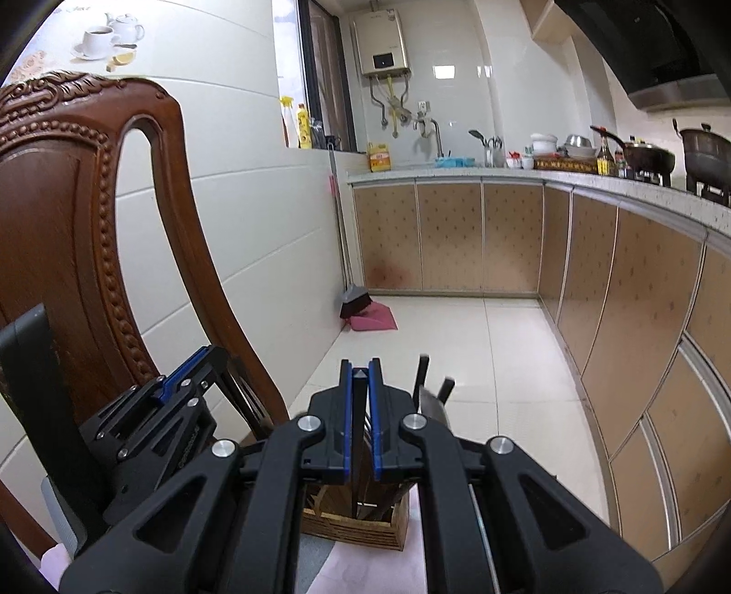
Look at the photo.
pixel [542, 94] depth value (mm) ... 1123
pixel [407, 337] observed depth (mm) ... 1417
spatial distance pixel [576, 189] to pixel [542, 94] (mm) ... 887
depth order pixel [576, 189] vs pixel [250, 84] - farther ... pixel [576, 189]
range delta pixel [384, 253] minus pixel [172, 155] (mm) ... 1514
pixel [553, 268] depth estimate (mm) ... 1233
Euclidean pixel [407, 337]–pixel [553, 268] (mm) ... 880
dist pixel [384, 253] to pixel [250, 84] (mm) ... 1261
